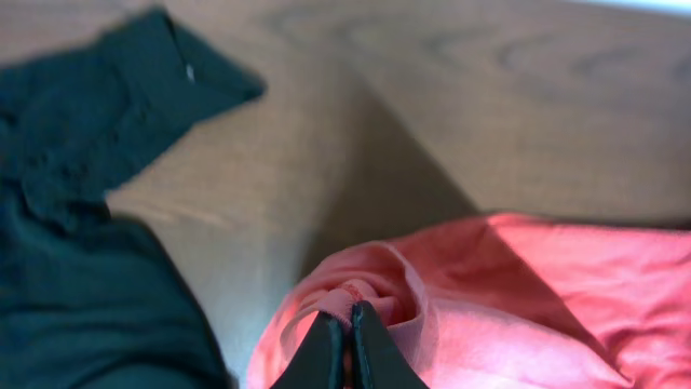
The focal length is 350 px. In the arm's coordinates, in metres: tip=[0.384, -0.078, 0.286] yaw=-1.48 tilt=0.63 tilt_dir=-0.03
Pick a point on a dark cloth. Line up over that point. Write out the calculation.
Dark cloth: at (104, 327)
Going straight down, the gripper lands at: (323, 270)
Offset right in the picture ≈ -0.224 m
Offset up in the picture ≈ -0.059 m
Picture right, in the arm's axes = (cos(yaw), sin(yaw)) = (cos(-1.48), sin(-1.48)) = (0.091, -0.996)
Picture up, in the arm's axes = (-sin(yaw), cos(yaw)) = (0.996, 0.091)
Move = offset right × picture right + offset up × picture up = -0.224 × (0.091, -0.996) + (-0.059) × (0.996, 0.091) = (-0.079, 0.218) m
New position = tip + move = (0.384, -0.078) + (-0.079, 0.218) = (0.305, 0.140) m
Length of the move = √((-0.079)² + 0.218²) = 0.232 m
Lined up to begin with (within 0.02 m)? 0.232 ≥ 0.02, so no
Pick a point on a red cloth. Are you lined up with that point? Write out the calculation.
Red cloth: at (524, 302)
Going straight down, the gripper lands at: (323, 270)
Offset right in the picture ≈ 0.213 m
Offset up in the picture ≈ -0.031 m
Picture right, in the arm's axes = (cos(yaw), sin(yaw)) = (cos(-1.48), sin(-1.48)) = (0.091, -0.996)
Picture up, in the arm's axes = (-sin(yaw), cos(yaw)) = (0.996, 0.091)
Move = offset right × picture right + offset up × picture up = 0.213 × (0.091, -0.996) + (-0.031) × (0.996, 0.091) = (-0.011, -0.215) m
New position = tip + move = (0.384, -0.078) + (-0.011, -0.215) = (0.373, -0.293) m
Length of the move = √((-0.011)² + (-0.215)²) = 0.215 m
Lined up (within 0.02 m)? 0.215 ≥ 0.02, so no
